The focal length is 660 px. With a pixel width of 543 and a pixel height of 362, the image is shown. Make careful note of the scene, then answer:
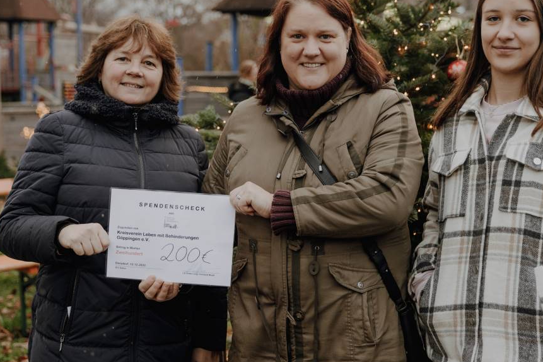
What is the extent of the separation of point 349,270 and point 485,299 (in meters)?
0.46

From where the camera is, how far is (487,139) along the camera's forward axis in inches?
89.8

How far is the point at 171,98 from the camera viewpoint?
2.88 metres

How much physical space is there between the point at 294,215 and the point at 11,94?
21.5 m

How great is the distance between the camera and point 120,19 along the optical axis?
2.74 metres

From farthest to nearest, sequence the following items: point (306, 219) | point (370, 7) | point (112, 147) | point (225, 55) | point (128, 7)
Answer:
point (128, 7)
point (225, 55)
point (370, 7)
point (112, 147)
point (306, 219)

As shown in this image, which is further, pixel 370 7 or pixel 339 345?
pixel 370 7

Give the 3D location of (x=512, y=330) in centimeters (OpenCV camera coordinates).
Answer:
(78, 48, 215)

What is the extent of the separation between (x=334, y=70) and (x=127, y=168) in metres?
0.89

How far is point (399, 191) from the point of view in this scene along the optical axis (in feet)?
7.42

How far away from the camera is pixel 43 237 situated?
2.41 m

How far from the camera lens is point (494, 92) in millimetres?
2362

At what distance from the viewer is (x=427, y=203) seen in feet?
8.26

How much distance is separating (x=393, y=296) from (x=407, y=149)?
525 millimetres

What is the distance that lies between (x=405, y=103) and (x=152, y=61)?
1.06m

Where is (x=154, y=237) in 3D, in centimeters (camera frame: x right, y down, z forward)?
(-43, 21, 247)

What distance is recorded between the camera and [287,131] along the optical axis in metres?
2.44

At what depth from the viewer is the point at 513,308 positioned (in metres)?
2.15

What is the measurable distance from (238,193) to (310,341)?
1.89ft

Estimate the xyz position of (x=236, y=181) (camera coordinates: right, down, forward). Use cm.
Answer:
(-13, 0, 249)

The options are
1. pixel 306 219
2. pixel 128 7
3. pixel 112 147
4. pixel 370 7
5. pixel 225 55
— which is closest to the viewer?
pixel 306 219

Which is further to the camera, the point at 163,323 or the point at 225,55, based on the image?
the point at 225,55
